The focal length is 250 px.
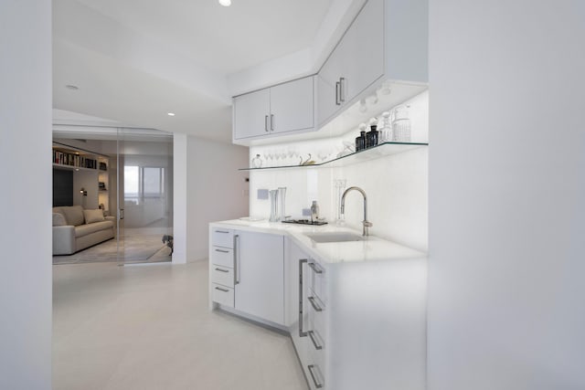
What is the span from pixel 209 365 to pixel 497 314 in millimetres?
1811

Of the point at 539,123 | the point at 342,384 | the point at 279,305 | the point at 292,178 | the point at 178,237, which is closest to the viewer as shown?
the point at 539,123

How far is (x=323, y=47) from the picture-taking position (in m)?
2.03

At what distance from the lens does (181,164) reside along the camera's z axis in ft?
15.4

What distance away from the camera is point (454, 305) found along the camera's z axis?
1.10 m

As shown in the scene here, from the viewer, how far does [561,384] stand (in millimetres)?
716

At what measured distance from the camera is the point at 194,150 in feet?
15.9

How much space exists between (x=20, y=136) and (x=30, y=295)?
1.86 ft

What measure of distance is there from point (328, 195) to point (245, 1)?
1.85 m

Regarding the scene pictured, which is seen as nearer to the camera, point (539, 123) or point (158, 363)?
point (539, 123)

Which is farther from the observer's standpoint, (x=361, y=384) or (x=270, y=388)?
(x=270, y=388)

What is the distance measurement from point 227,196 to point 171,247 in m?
1.49

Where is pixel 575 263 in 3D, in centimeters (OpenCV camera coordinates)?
(77, 19, 69)

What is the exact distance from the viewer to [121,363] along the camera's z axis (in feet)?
6.04

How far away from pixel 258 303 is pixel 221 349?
0.47 meters

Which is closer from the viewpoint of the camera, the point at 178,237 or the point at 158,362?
the point at 158,362

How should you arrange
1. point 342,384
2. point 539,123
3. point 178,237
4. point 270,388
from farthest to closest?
point 178,237 > point 270,388 > point 342,384 > point 539,123

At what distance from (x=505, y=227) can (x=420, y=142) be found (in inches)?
29.1

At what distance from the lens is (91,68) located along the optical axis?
2.14 m

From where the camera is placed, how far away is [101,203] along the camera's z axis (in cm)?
755

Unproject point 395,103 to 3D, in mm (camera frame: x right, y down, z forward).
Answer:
(686, -610, 1690)

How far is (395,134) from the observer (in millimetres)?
1554

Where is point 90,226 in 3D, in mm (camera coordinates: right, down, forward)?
(-4765, 731, 5965)
